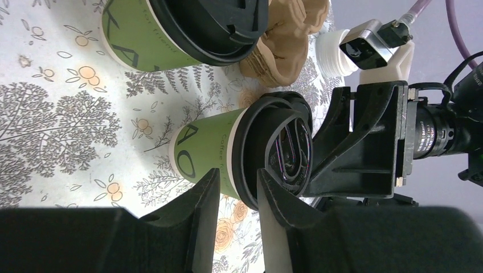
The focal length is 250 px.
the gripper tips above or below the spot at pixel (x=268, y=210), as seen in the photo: Above.
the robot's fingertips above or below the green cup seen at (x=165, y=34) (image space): Below.
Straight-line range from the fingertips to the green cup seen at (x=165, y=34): 9 centimetres.
